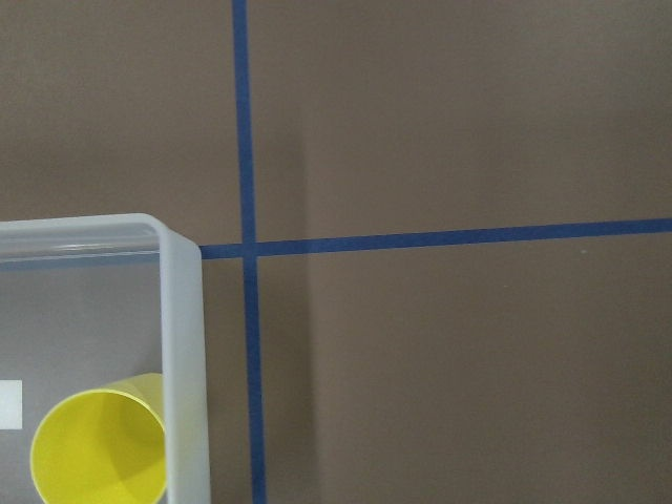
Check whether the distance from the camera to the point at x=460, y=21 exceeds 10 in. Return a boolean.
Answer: true
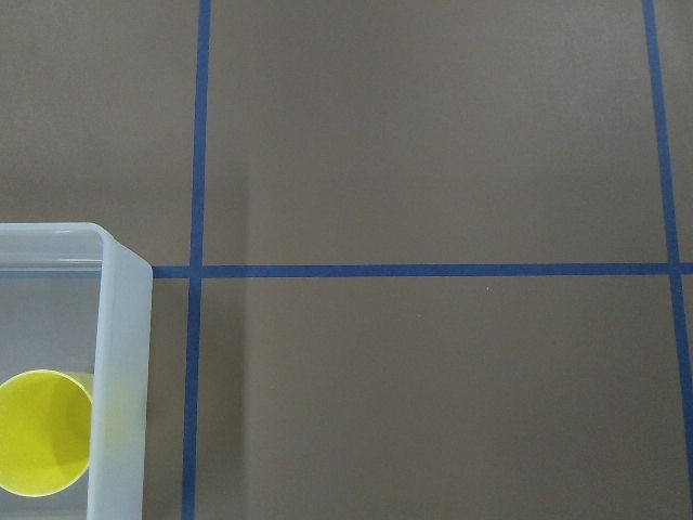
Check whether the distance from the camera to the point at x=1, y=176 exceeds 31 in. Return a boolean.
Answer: false
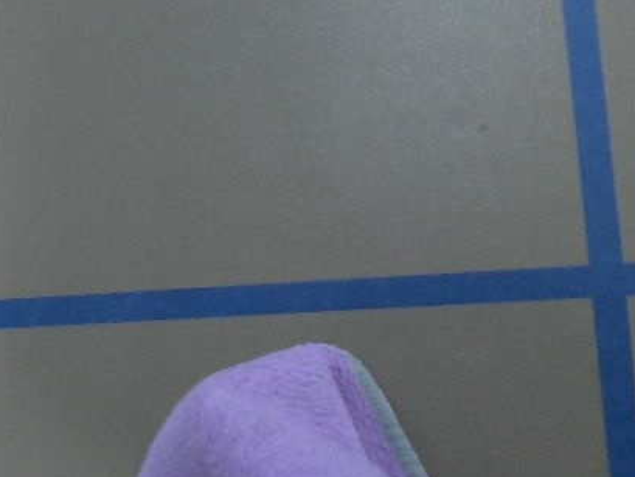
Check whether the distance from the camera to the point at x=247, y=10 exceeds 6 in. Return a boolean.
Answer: true
